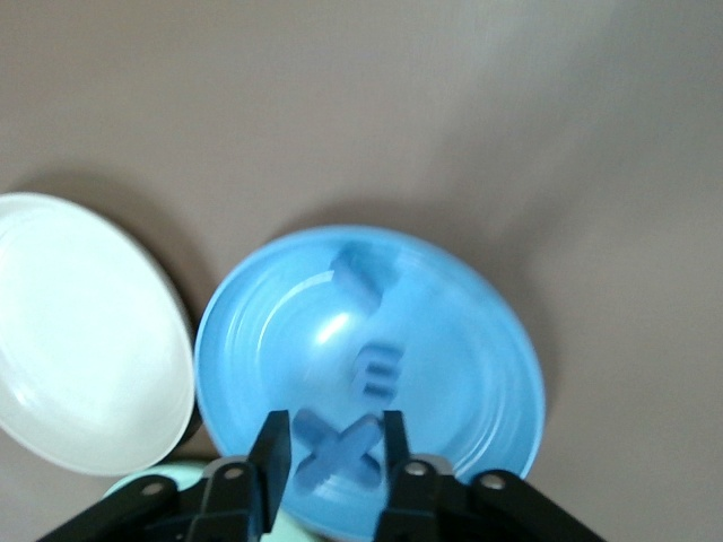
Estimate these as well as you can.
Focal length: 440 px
the point at (x=229, y=469) z distance from camera: 11.7 cm.
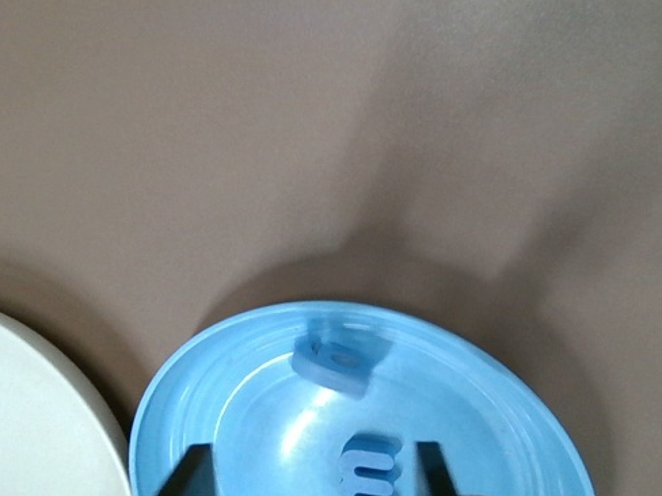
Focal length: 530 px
the point at (x=429, y=216) z distance from camera: 19.6 cm.
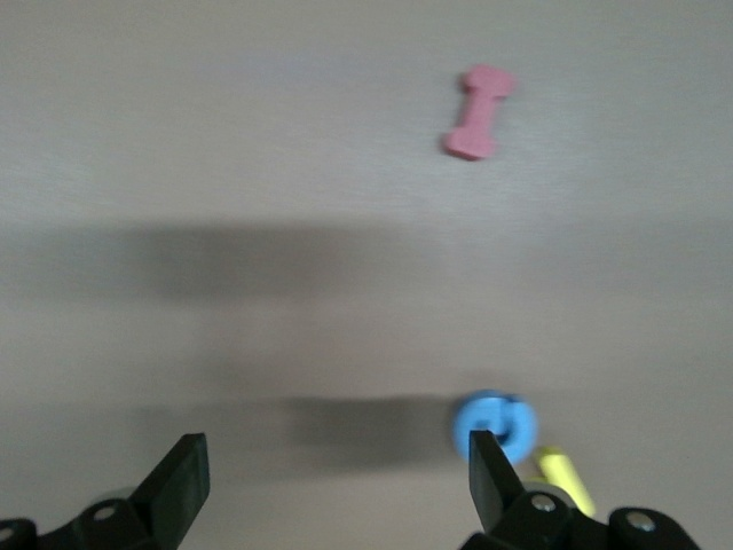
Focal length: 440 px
the point at (x=42, y=172) z distance from camera: 16.4 cm.
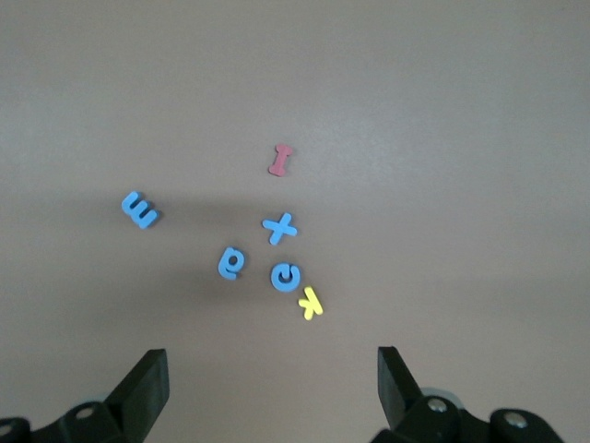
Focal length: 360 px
the point at (x=105, y=298) z distance from camera: 39.6 cm.
